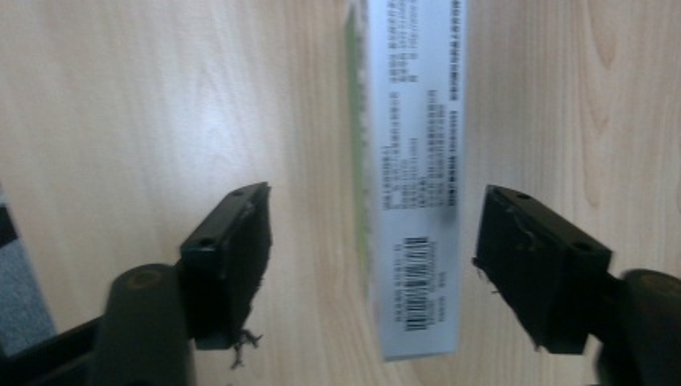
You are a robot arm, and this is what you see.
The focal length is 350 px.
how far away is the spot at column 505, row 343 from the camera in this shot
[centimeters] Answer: 24.5 centimeters
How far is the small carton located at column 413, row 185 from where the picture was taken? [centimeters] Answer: 11.1 centimeters
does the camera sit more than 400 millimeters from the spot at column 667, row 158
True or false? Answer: false
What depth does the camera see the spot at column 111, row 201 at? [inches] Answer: 8.0 inches
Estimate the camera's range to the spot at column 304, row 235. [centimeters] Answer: 21.5 centimeters
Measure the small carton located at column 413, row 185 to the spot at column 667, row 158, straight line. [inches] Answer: 8.0 inches
